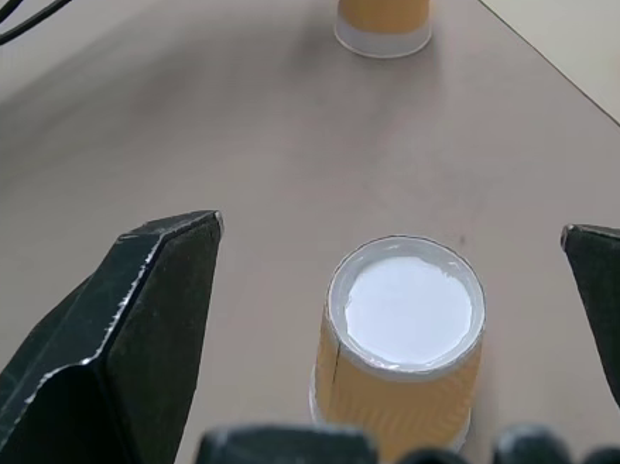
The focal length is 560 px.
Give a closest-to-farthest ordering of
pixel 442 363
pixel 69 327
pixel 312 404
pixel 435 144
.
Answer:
pixel 69 327 → pixel 442 363 → pixel 312 404 → pixel 435 144

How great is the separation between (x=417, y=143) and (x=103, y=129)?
0.187 meters

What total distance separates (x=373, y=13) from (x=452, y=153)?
10.9 cm

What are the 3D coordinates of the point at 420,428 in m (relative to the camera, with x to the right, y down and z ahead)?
(0.037, 0.065, 0.188)

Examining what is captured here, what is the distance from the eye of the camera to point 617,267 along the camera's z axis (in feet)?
0.270

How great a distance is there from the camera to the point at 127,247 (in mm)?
76

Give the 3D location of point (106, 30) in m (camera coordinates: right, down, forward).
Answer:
(-0.141, -0.141, 0.394)

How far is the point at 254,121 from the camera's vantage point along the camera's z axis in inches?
13.55

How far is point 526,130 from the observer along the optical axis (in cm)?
34.0

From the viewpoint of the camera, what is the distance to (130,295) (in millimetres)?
67

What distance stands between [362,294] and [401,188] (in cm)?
14.2

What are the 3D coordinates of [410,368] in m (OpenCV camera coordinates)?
(0.030, 0.040, 0.168)

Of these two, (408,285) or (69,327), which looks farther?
(408,285)

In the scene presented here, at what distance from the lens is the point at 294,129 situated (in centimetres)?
34.1

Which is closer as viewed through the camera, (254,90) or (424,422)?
(424,422)

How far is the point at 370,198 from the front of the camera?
309mm

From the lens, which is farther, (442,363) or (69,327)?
(442,363)

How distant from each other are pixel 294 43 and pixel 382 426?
28.5 centimetres

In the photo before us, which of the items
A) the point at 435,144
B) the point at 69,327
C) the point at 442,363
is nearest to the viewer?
the point at 69,327

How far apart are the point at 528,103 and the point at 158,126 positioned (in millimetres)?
235

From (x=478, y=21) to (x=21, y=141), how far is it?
0.323m

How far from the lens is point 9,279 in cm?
28.5

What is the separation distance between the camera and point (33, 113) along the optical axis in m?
0.350
